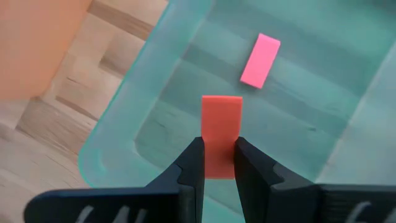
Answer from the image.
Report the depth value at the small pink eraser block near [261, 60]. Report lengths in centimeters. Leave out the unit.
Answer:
18.3
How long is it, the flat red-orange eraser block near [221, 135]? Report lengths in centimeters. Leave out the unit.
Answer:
4.3
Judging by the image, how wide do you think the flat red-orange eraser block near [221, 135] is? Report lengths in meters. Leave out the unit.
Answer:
0.018
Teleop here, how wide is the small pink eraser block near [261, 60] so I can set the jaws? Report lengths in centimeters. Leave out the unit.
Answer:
2.2
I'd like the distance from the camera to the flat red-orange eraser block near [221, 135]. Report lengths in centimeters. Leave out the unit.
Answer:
10.1
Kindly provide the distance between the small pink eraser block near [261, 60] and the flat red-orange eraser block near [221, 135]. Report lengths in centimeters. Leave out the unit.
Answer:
11.0
